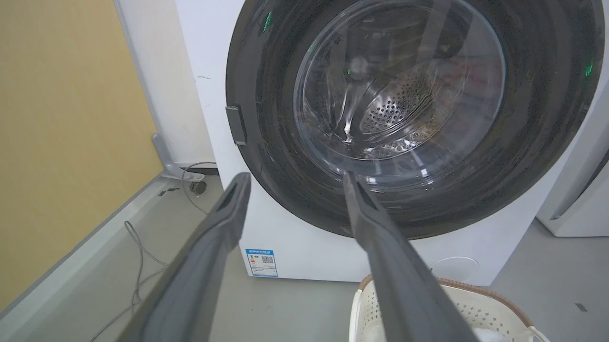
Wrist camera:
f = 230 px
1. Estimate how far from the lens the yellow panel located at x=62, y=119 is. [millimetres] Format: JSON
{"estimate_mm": 641}
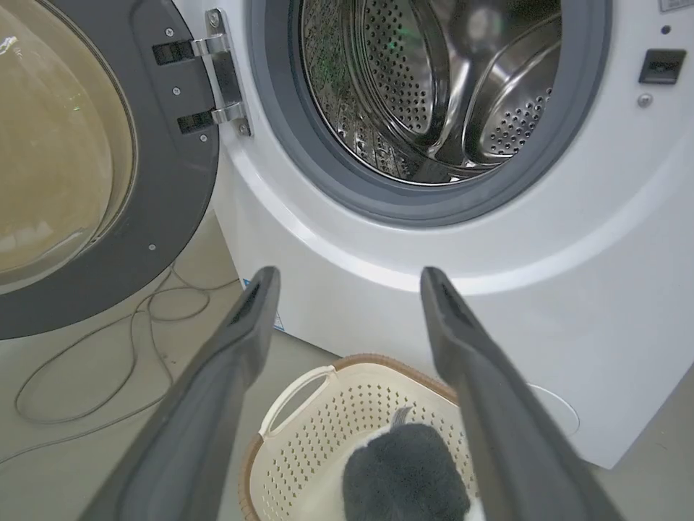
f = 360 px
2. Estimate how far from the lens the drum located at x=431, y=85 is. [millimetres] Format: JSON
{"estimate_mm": 671}
